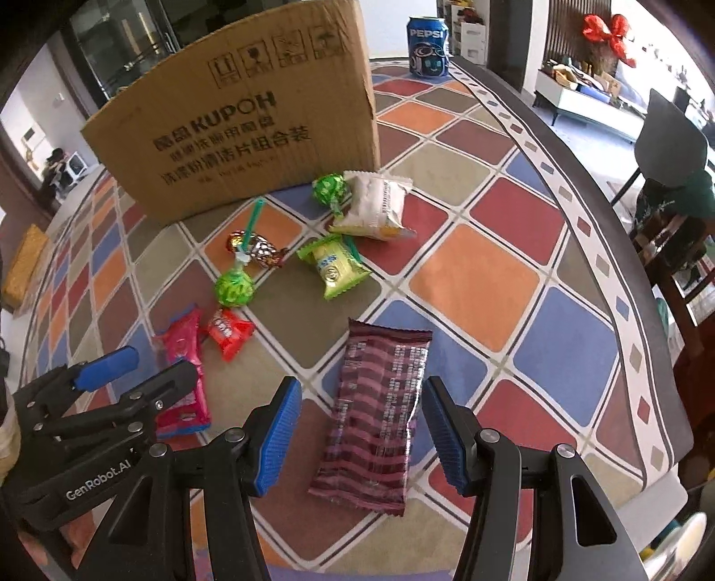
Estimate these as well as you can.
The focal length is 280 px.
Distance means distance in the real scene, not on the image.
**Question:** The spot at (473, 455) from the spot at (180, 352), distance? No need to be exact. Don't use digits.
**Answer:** Seventeen centimetres.

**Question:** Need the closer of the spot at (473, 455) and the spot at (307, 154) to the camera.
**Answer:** The spot at (473, 455).

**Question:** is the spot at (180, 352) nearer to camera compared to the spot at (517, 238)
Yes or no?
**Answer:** Yes.

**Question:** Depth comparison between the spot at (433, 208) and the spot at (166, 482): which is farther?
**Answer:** The spot at (433, 208).

